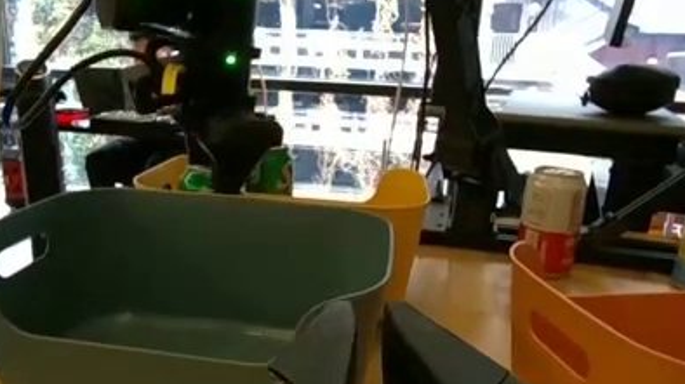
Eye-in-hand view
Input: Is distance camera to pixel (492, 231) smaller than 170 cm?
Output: yes
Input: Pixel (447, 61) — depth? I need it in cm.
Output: 68.3
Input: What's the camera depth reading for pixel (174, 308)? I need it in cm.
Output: 48.5
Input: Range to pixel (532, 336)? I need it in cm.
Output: 35.1
